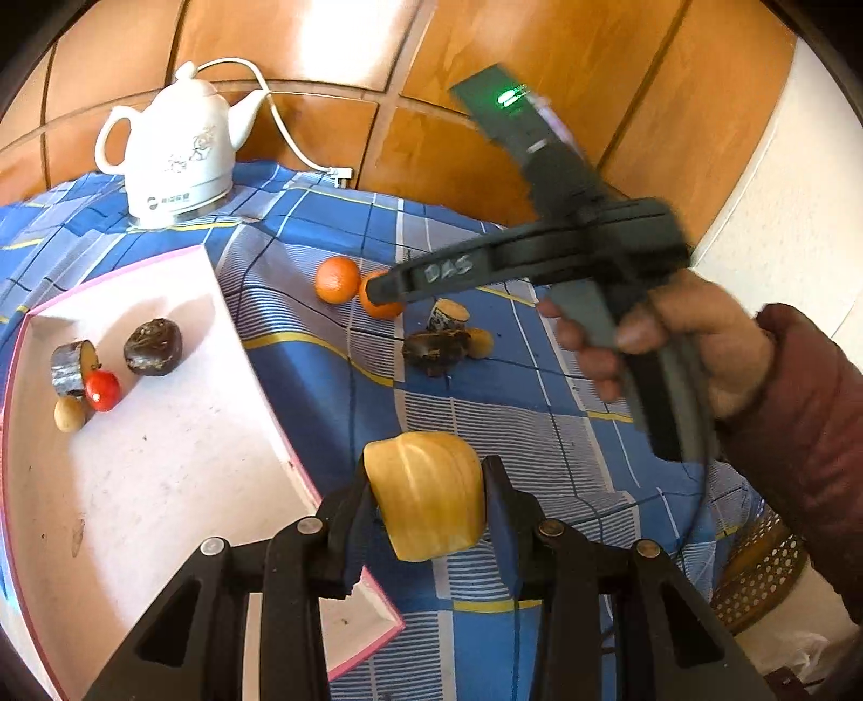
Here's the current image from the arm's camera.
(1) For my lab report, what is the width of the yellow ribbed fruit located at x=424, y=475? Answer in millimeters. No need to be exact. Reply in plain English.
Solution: The yellow ribbed fruit located at x=424, y=475: about 35 mm.
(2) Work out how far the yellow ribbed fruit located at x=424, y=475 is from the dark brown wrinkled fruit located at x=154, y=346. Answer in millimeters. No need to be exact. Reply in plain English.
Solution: Just about 182 mm.
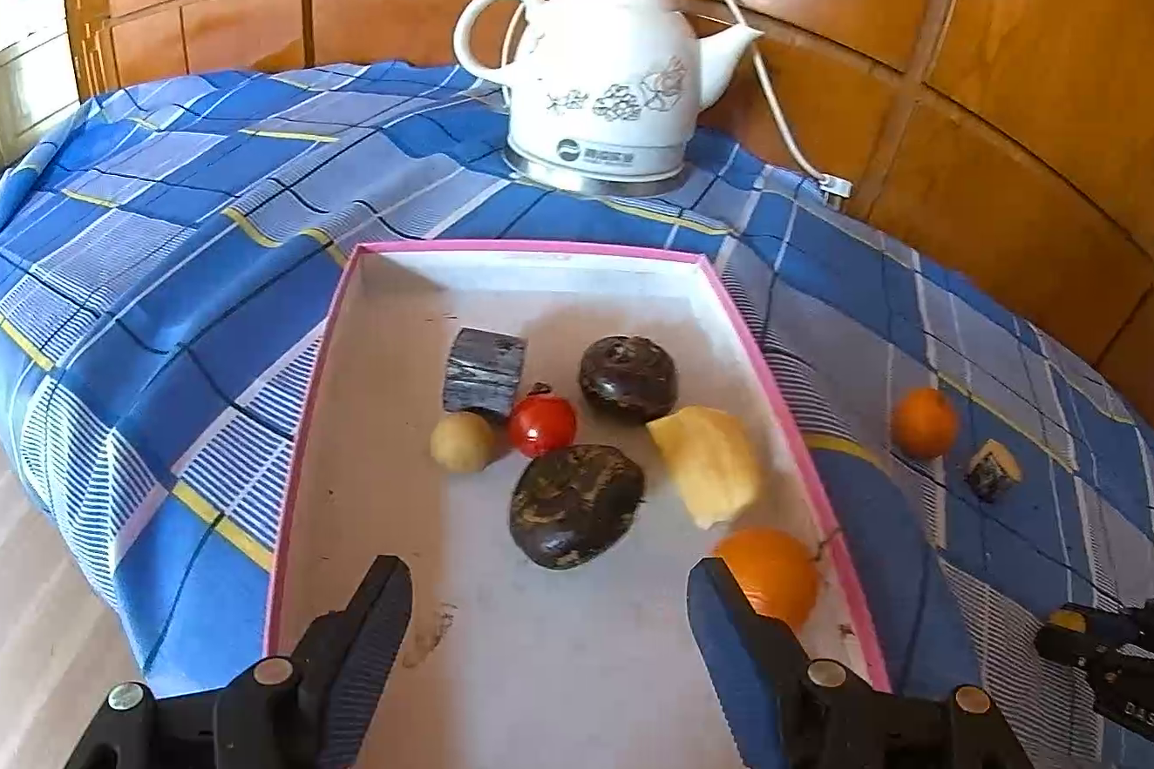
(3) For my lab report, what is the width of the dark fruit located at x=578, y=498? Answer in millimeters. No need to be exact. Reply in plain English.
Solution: The dark fruit located at x=578, y=498: about 44 mm.
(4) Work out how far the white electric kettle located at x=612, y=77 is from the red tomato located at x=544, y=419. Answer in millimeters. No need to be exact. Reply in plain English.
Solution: Just about 264 mm.
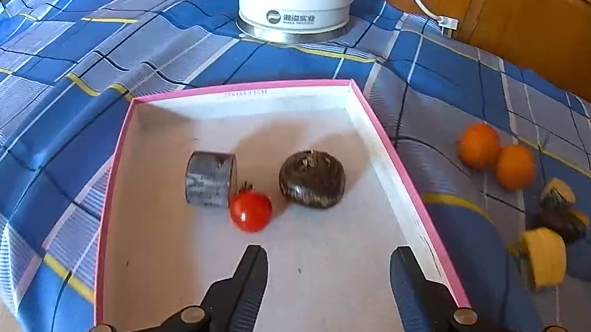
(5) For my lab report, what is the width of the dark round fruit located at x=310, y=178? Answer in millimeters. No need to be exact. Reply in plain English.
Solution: The dark round fruit located at x=310, y=178: about 43 mm.
